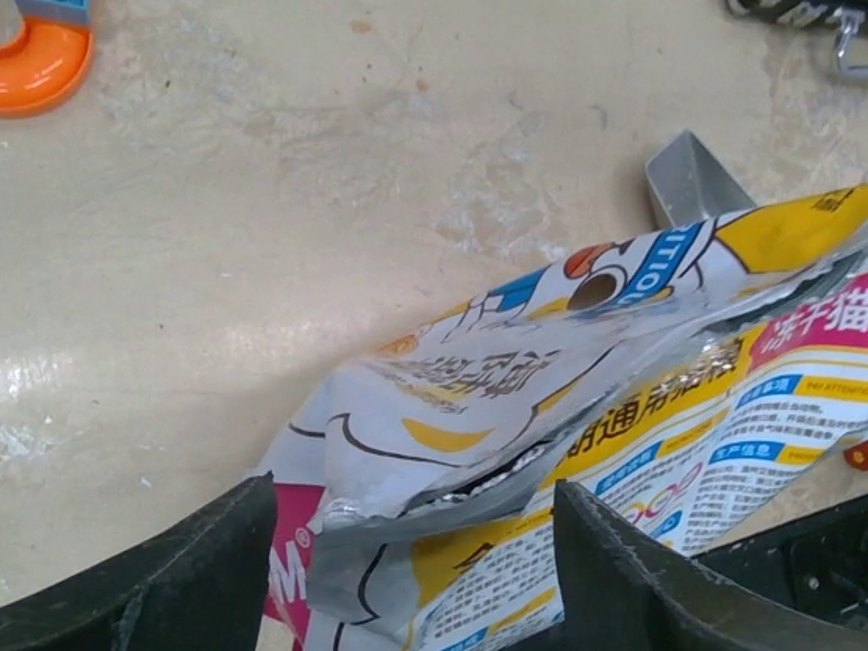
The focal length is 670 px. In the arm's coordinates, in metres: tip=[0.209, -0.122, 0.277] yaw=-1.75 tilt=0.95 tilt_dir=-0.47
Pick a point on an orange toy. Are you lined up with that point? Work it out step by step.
Orange toy: pixel (13, 79)
Going straight down, the gripper lands at: (264, 446)
Gap right in the image ≈ -0.130 m
Gap up in the image ≈ 0.186 m
Image right, in the arm's axes = (cos(yaw), sin(yaw)) = (cos(-1.75), sin(-1.75)) = (-0.178, -0.984)
Image up, in the arm's axes = (-sin(yaw), cos(yaw)) = (0.984, -0.178)
Move = gap right × image right + gap up × image up = -0.130 × (-0.178, -0.984) + 0.186 × (0.984, -0.178) = (0.206, 0.095) m
Goal = tip + move = (0.209, -0.122) + (0.206, 0.095) = (0.415, -0.027) m
Distance to move = √(0.206² + 0.095²) = 0.227 m
Lined up (within 0.02 m)? 0.227 ≥ 0.02, so no
